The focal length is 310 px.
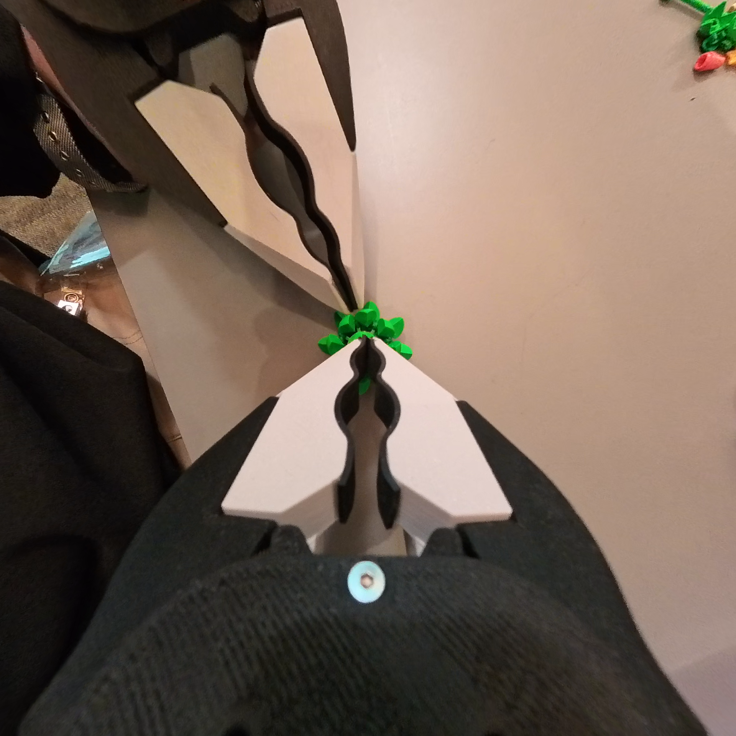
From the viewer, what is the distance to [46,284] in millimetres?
247

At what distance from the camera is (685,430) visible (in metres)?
0.171

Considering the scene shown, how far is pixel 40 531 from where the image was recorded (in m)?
0.142

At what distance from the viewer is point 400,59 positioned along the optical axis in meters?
0.191

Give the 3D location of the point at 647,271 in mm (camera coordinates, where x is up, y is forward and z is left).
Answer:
(55, 176, -159)

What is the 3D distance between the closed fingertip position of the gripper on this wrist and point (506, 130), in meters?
0.155

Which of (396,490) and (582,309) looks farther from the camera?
(582,309)

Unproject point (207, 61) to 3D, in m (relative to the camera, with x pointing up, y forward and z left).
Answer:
(0.173, 0.175, 0.091)

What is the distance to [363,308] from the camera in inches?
6.43

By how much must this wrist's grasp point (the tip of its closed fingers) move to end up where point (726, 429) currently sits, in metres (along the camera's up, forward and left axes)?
(-0.048, 0.017, -0.197)

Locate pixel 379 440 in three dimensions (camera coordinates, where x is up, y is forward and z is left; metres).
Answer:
(-0.044, 0.186, -0.007)

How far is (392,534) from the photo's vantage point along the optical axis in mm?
184

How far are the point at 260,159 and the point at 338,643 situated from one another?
0.779 ft

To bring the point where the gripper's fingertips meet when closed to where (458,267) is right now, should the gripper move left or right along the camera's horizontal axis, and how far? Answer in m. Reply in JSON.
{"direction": "right", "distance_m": 0.054}

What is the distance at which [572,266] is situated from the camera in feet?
0.588

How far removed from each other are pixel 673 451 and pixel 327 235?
21.8cm

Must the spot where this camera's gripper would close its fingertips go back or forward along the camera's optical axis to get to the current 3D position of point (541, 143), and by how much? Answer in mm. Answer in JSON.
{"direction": "forward", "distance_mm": 30}

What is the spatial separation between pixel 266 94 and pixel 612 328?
0.202 meters

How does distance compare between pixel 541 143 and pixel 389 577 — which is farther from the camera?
pixel 541 143

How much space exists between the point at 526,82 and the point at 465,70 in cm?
3.7

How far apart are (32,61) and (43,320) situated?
134 mm

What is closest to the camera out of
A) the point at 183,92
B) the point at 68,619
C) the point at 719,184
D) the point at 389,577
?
the point at 389,577

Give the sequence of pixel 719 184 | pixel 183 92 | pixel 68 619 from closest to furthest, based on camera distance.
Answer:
pixel 183 92 → pixel 68 619 → pixel 719 184

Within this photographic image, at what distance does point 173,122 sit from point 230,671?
143 mm

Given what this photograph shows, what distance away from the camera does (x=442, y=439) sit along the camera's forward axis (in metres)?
0.081

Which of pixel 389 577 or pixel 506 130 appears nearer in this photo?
pixel 389 577

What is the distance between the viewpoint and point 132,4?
3.43 inches
